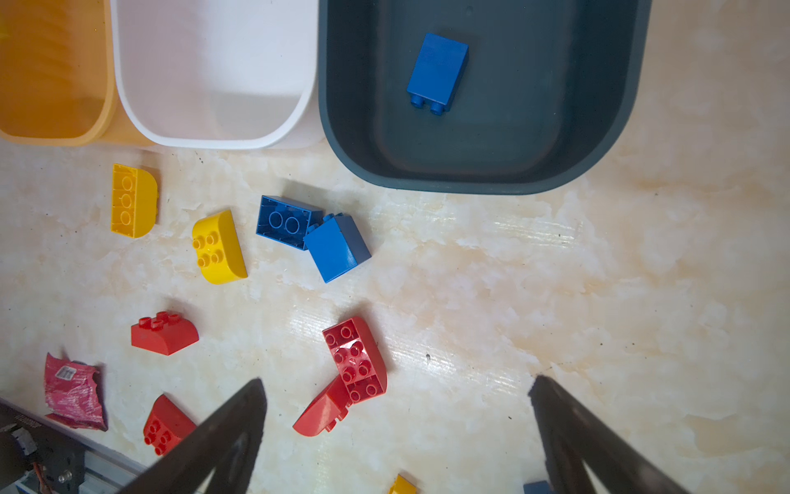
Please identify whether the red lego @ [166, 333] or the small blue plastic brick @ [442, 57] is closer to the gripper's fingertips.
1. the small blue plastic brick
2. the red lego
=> 1.
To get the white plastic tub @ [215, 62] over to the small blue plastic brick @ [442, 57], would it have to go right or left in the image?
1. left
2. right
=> 2.
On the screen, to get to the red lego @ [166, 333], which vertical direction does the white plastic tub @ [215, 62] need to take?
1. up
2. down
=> 2.
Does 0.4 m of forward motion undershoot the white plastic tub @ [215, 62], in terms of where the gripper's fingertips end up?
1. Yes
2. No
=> 2.
